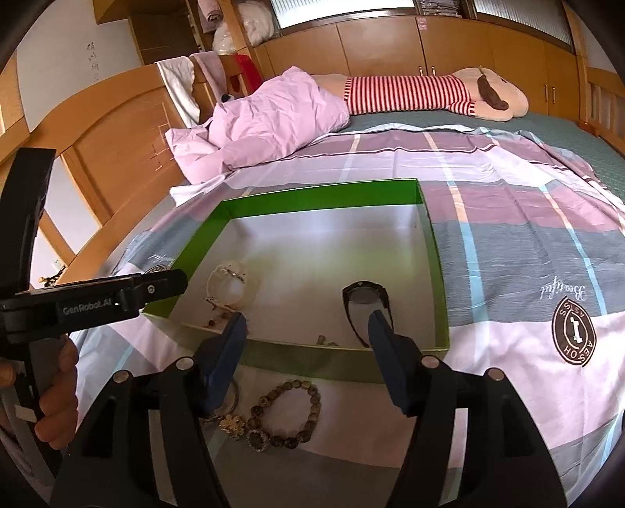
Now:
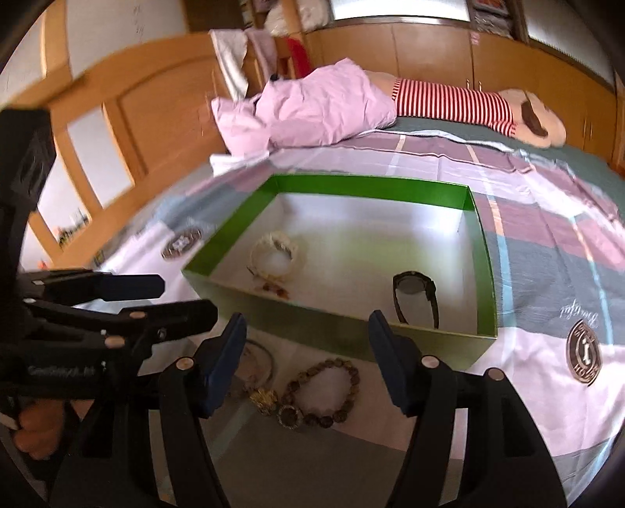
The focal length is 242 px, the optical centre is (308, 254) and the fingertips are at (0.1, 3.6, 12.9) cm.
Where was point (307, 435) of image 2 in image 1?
[275, 457]
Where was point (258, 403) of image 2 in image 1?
[226, 430]
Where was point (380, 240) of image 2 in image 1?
[333, 250]
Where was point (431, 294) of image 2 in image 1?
[386, 301]
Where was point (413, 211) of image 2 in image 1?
[366, 214]
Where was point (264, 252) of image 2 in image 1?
[220, 281]
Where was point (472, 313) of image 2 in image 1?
[430, 316]
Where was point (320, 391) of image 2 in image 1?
[283, 413]
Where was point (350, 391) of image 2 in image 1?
[311, 411]
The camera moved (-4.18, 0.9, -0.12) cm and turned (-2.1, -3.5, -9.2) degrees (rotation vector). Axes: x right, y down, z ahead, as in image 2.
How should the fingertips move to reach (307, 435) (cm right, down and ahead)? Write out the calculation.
In image 1: (275, 457)
Lens distortion: too large to triangulate
Depth ~ 15.1 cm
Right of the camera ~ -0.1 cm
Down from the camera ~ 14.2 cm
From the fingertips = (right, down, depth) - fingertips = (-0.1, 14.2, 15.1) - (0.1, 3.6, 12.9) = (-0.2, 10.6, 2.2) cm
Is that point where the fingertips would close? no
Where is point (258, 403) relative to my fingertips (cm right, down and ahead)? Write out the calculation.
In image 1: (226, 430)
Lens distortion: too large to triangulate
Depth ~ 16.9 cm
Right of the camera ~ -4.2 cm
Down from the camera ~ 12.3 cm
From the fingertips = (right, down, depth) - fingertips = (-4.2, 12.3, 16.9) - (0.1, 3.6, 12.9) = (-4.3, 8.7, 4.0) cm
Is that point where the fingertips would close? no
